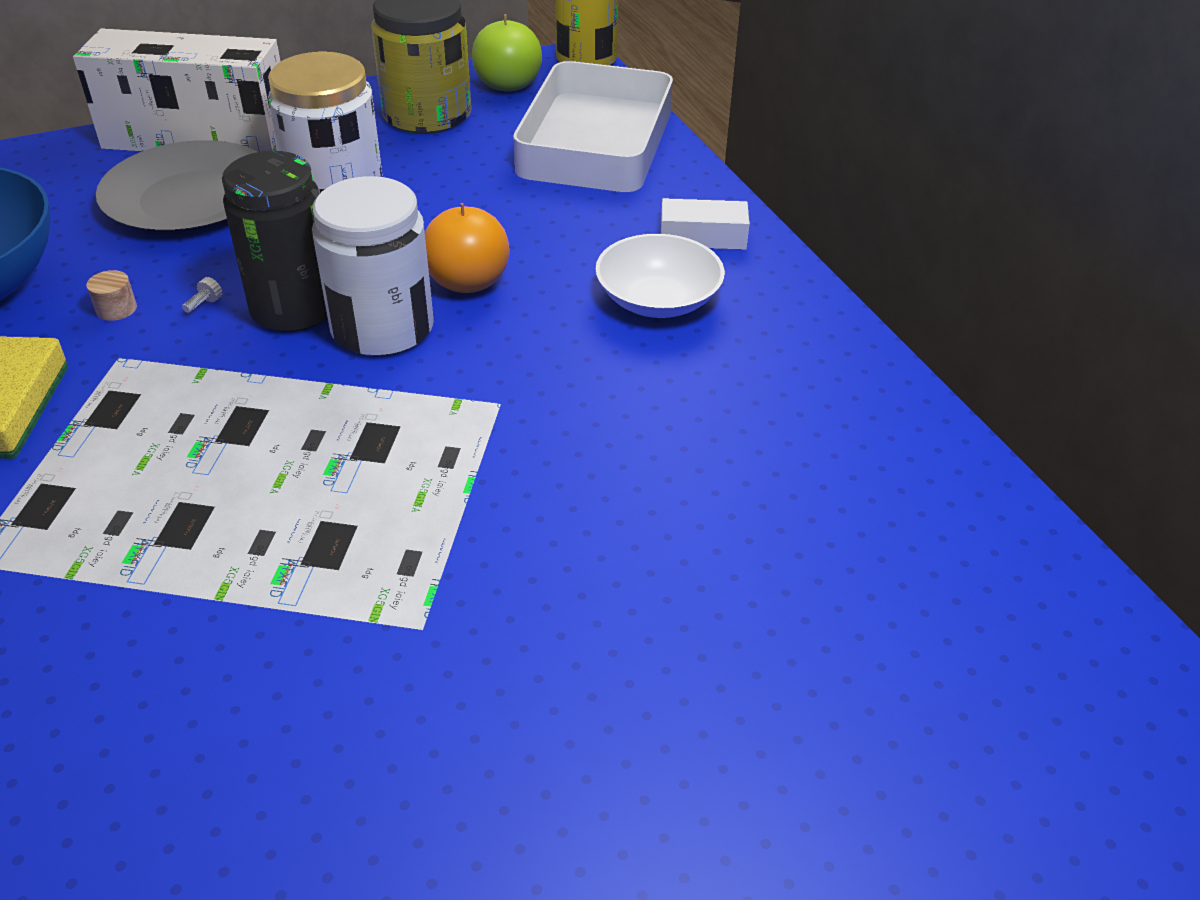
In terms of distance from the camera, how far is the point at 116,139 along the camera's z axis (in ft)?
3.61

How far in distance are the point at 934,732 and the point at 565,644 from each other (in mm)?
217

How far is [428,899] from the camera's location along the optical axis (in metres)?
0.58

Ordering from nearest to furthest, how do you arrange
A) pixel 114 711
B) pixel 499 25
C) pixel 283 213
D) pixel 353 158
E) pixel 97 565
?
1. pixel 114 711
2. pixel 97 565
3. pixel 283 213
4. pixel 353 158
5. pixel 499 25

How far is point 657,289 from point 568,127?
0.28 metres

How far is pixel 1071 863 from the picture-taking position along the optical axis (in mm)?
597

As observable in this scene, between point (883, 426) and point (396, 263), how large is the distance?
1.213ft

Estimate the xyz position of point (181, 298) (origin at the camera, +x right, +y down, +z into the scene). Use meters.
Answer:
(-0.338, -0.122, 0.939)

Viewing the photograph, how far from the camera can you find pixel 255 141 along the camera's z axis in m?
1.09

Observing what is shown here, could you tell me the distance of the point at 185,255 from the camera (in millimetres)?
983

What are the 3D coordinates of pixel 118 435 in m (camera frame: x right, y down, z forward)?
(-0.340, -0.010, 0.820)

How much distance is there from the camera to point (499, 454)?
31.95 inches

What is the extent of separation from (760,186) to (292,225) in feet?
2.47

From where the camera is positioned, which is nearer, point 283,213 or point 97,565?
point 97,565

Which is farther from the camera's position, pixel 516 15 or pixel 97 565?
pixel 516 15

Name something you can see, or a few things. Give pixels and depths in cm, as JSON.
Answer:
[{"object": "jar", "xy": [422, 64], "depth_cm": 108.6}, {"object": "box", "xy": [177, 88], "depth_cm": 105.8}]

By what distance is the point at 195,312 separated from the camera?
0.93 meters

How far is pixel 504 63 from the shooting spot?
116.3cm
